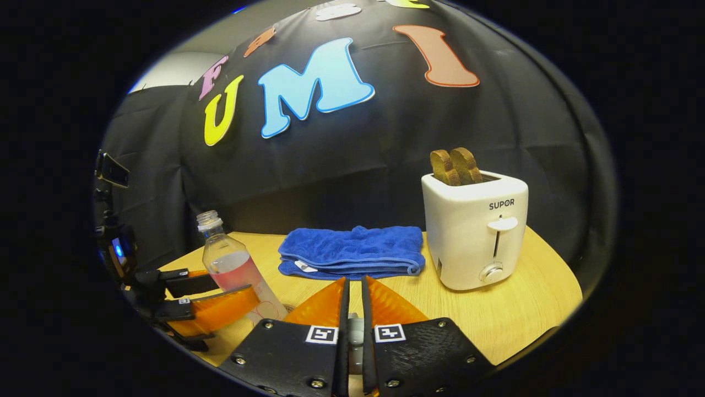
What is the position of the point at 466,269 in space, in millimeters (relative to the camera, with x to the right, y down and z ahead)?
(140, 93, 169)

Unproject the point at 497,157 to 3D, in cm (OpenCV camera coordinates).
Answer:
(34.2, -12.3, 30.1)

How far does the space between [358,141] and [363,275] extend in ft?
1.055

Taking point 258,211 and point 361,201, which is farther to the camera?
point 258,211

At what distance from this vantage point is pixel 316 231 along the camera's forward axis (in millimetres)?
458

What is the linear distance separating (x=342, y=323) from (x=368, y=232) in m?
0.341

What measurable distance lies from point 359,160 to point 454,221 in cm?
28.4

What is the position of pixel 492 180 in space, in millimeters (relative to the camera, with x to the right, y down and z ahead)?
(205, -39, 198)

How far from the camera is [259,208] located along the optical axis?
1.776 ft

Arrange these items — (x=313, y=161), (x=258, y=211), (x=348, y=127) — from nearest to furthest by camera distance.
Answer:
1. (x=348, y=127)
2. (x=313, y=161)
3. (x=258, y=211)

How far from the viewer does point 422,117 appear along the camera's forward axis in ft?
1.080

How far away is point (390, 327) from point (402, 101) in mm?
431

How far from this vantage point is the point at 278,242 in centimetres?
51.3

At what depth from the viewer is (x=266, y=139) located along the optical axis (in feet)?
1.471

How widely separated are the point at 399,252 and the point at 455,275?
11.7cm

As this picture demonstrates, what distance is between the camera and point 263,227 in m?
0.575

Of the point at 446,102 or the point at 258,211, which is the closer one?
the point at 446,102

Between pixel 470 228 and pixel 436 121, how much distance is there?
300 mm

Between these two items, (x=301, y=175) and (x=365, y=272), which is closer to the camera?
(x=365, y=272)

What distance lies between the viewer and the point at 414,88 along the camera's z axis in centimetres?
30.7

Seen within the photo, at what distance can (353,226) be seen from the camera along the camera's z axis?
1.522 ft

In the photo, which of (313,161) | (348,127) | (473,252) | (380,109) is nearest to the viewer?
(473,252)

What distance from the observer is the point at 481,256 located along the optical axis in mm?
156
